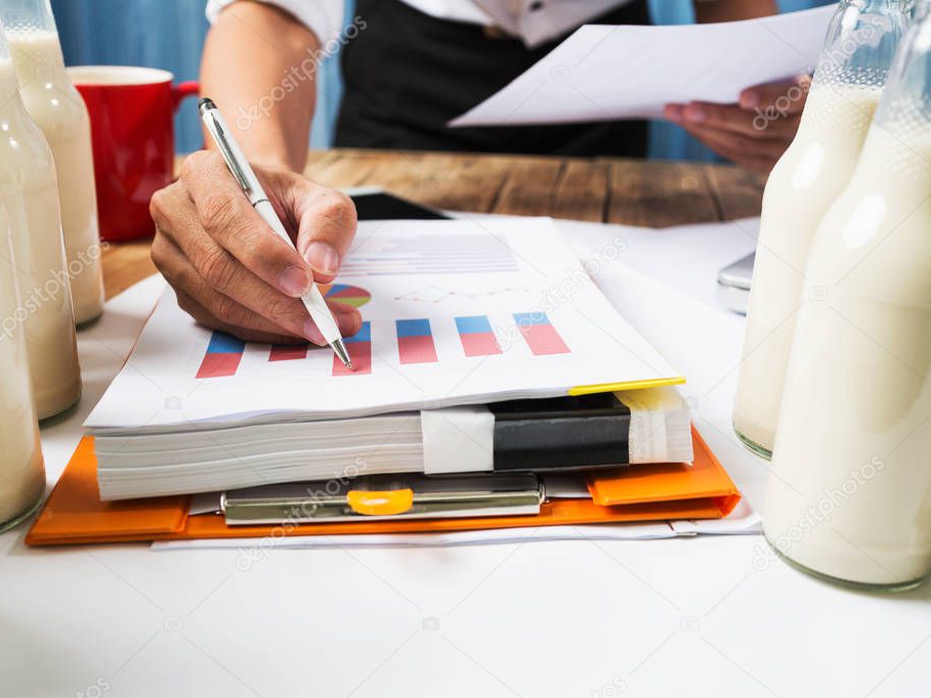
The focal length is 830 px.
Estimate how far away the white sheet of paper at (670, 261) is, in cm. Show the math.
Edge pixels: (559, 227), (758, 223)
True size ~ 21.9 cm
Size in the image = sqrt((758 - 559)**2 + (227 - 223)**2) = 199 px
Distance from the camera = focal length * true size / size in the image = 830 * 21.9 / 199 = 91.3 cm
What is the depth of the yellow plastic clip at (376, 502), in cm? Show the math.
Edge pixels: (347, 503), (413, 501)
True size ~ 3.4 cm
Size in the image = sqrt((413 - 347)**2 + (503 - 501)**2) = 66 px
Distance from the camera = focal length * true size / size in the image = 830 * 3.4 / 66 = 42.8 cm
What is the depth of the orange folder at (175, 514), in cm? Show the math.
Edge pixels: (52, 492), (726, 470)
True size ~ 36.0 cm
Size in the image = sqrt((726 - 52)**2 + (492 - 470)**2) = 674 px
Distance from the camera = focal length * true size / size in the image = 830 * 36.0 / 674 = 44.3 cm
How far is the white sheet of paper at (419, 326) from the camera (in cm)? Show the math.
Edge pixels: (84, 426), (673, 367)
True size ~ 36.2 cm
Size in the image = sqrt((673 - 84)**2 + (426 - 367)**2) = 592 px
Distance from the camera = focal length * true size / size in the image = 830 * 36.2 / 592 = 50.8 cm
